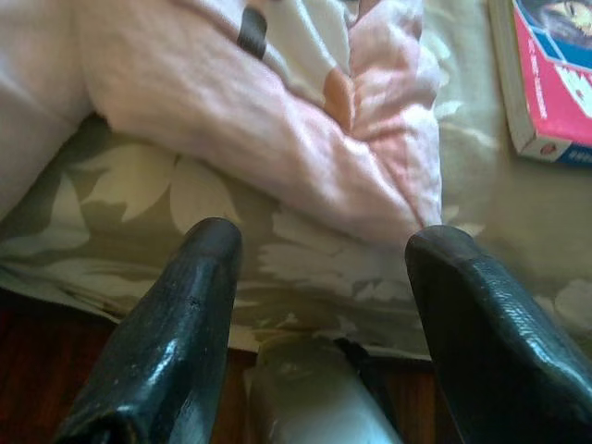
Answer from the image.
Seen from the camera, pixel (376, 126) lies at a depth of 15 cm.
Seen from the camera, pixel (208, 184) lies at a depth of 16 cm.
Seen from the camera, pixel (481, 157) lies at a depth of 18 cm.
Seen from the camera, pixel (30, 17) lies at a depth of 13 cm.
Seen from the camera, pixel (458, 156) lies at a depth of 18 cm.
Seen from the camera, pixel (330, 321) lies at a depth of 30 cm.
